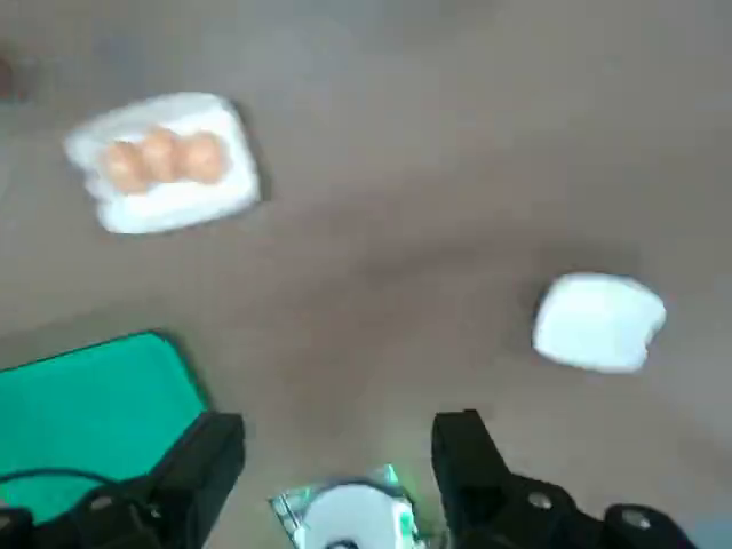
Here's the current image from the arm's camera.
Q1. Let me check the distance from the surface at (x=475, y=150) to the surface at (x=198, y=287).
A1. approx. 36.8cm

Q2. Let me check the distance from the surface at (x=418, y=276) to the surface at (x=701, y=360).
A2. approx. 42.2cm

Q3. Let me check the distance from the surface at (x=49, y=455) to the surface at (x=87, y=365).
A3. approx. 17.4cm

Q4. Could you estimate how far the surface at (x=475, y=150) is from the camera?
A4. approx. 49.7cm

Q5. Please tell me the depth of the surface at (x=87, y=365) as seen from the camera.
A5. approx. 57.1cm

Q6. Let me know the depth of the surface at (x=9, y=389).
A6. approx. 58.0cm

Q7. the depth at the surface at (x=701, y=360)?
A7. approx. 60.9cm

